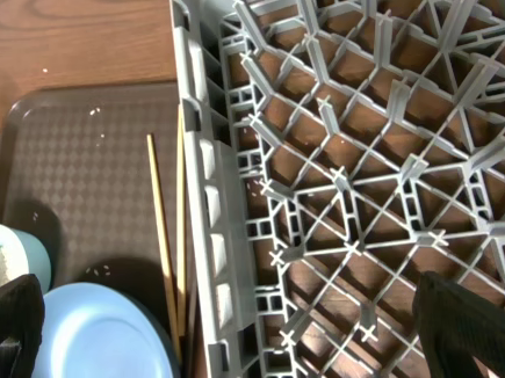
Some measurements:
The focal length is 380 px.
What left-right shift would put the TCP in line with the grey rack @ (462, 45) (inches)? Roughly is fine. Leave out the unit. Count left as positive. -8
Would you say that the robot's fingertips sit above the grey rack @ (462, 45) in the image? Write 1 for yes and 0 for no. 0
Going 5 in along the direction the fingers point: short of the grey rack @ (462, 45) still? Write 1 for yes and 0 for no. 1
